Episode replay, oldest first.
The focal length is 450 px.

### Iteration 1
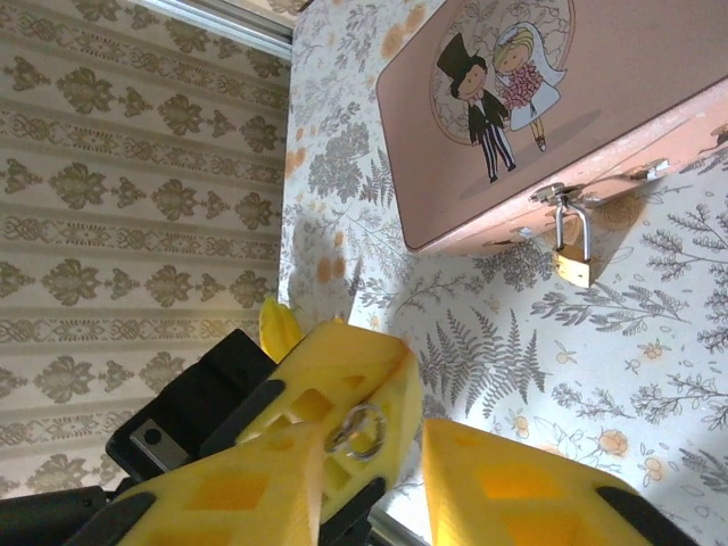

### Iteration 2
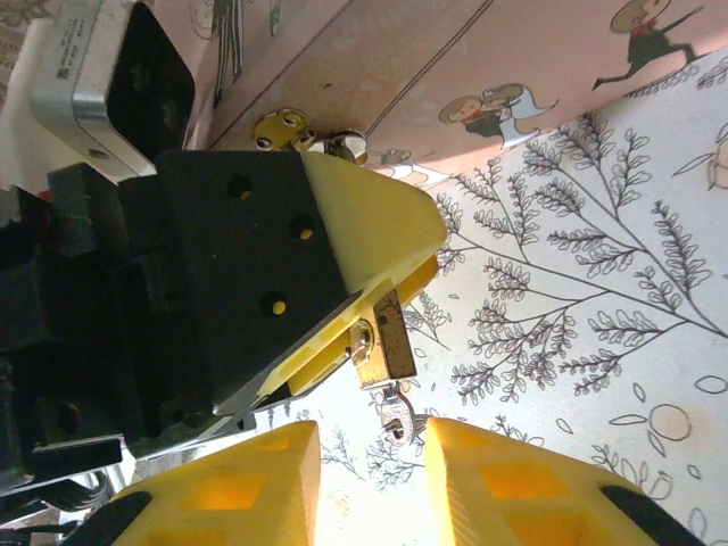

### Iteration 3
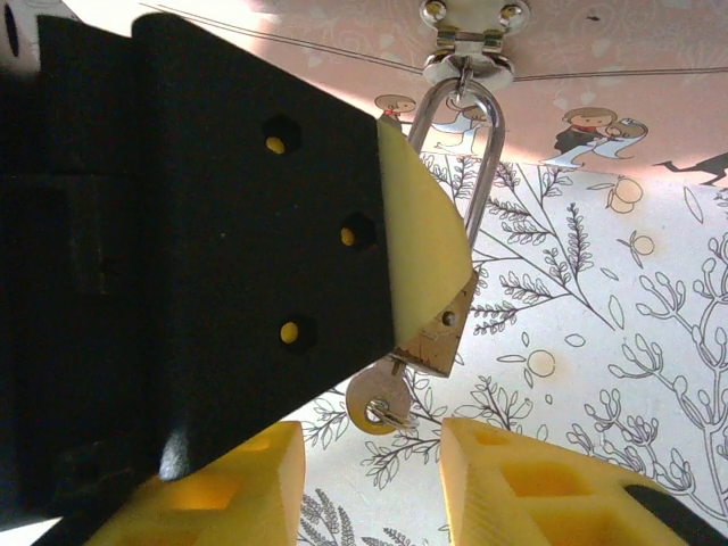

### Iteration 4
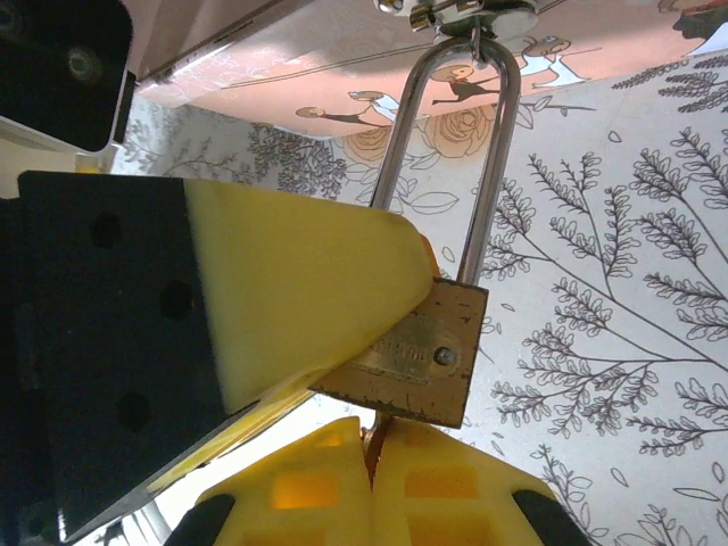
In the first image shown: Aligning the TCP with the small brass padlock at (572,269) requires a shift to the right.
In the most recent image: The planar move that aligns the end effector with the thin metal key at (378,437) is 0 centimetres right and 1 centimetre up.
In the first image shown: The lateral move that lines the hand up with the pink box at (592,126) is 12 centimetres right.
